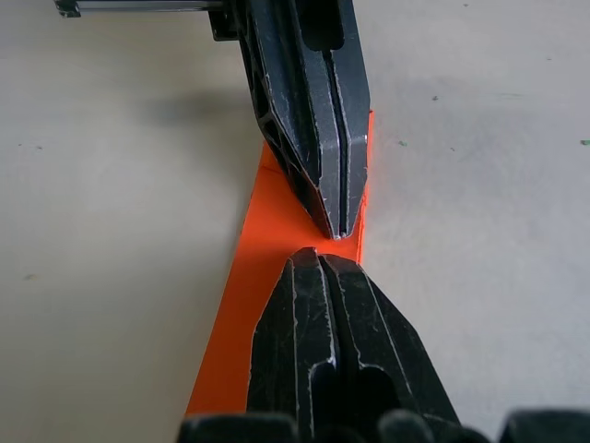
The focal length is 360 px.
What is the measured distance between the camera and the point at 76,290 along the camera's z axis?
9.7 centimetres

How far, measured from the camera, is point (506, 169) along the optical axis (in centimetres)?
13.2

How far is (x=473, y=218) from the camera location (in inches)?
4.68

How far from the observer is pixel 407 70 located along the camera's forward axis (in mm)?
156

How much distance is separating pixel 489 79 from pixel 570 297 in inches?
3.96

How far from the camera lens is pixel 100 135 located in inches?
4.83

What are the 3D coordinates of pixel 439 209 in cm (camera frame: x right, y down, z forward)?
(4.8, -0.3, 12.0)

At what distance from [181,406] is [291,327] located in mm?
43

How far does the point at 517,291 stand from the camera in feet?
0.348

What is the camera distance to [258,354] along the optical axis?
0.210 feet

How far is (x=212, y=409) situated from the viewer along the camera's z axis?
0.085 m

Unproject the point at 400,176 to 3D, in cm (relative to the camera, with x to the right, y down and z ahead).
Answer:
(3.7, -1.5, 12.5)

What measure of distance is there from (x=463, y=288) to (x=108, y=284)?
0.330ft

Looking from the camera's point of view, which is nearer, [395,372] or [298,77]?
[395,372]

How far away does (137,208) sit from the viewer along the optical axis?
4.38 inches

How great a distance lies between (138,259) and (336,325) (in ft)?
0.212

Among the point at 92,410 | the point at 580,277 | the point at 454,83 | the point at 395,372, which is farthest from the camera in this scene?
the point at 454,83

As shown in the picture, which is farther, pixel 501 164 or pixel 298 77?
pixel 501 164

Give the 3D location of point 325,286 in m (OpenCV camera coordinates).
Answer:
(0.007, 0.014, 0.076)

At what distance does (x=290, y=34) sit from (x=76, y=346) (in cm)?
9.7

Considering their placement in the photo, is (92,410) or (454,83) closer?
(92,410)

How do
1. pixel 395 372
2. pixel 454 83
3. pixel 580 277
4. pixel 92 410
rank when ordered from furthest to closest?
pixel 454 83
pixel 580 277
pixel 92 410
pixel 395 372

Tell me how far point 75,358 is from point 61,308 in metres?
0.014
